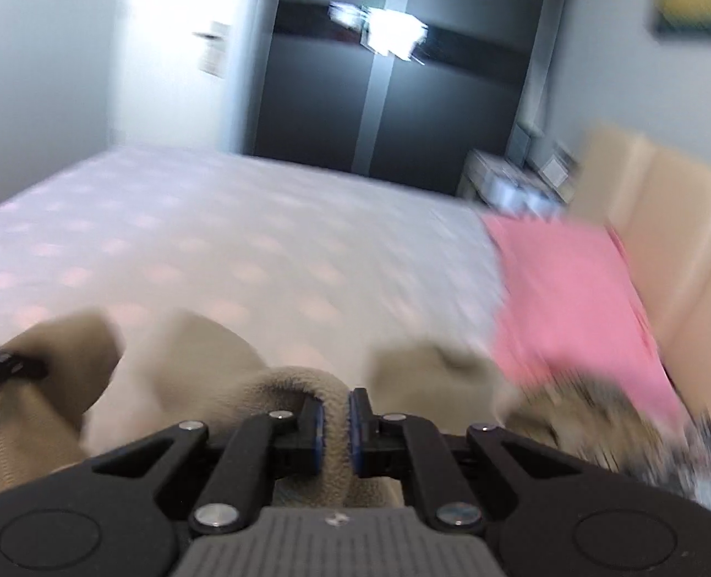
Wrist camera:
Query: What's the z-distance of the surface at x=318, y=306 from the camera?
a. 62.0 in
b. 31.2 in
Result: b. 31.2 in
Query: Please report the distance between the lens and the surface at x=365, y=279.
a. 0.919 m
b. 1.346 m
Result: a. 0.919 m
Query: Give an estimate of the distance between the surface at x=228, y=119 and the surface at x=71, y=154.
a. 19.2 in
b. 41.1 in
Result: b. 41.1 in
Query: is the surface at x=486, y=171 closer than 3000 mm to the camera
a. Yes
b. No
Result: a. Yes
